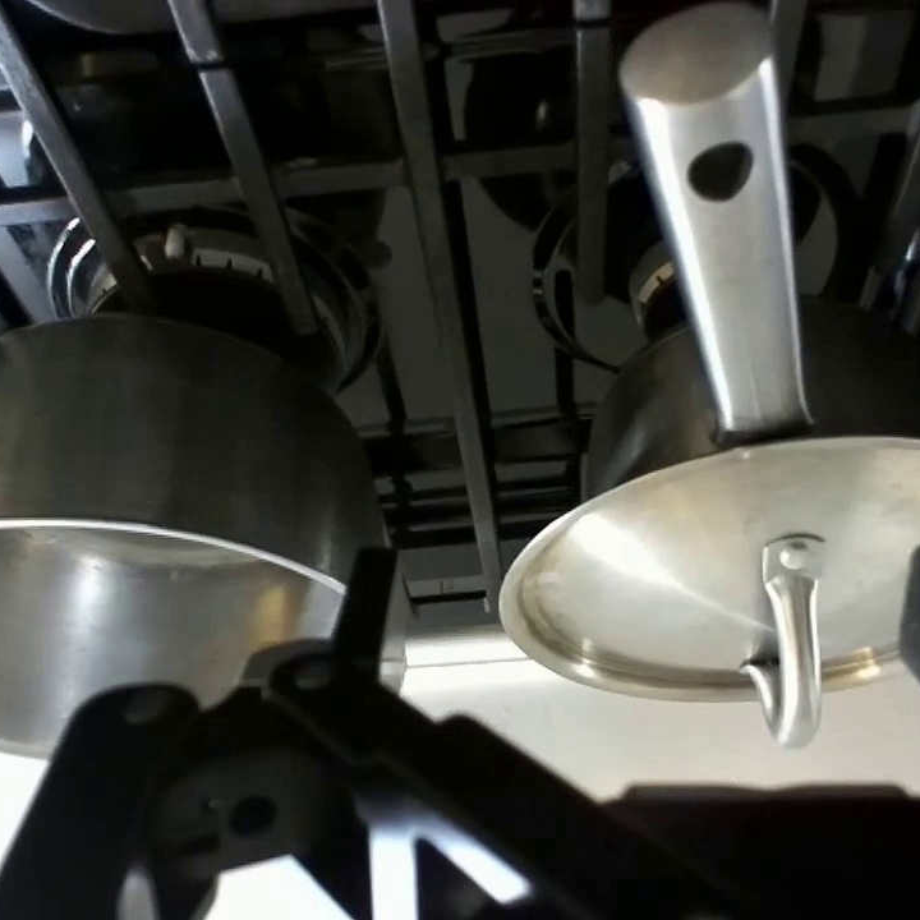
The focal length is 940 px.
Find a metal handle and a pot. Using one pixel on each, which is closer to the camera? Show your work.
Metal handle: pixel (795, 557), depth ≈ 29.4 cm
Pot: pixel (113, 519), depth ≈ 25.0 cm
Depths: 25.0 < 29.4
Answer: pot
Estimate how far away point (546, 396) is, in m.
0.431
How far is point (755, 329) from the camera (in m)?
0.209
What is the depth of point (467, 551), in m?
0.512
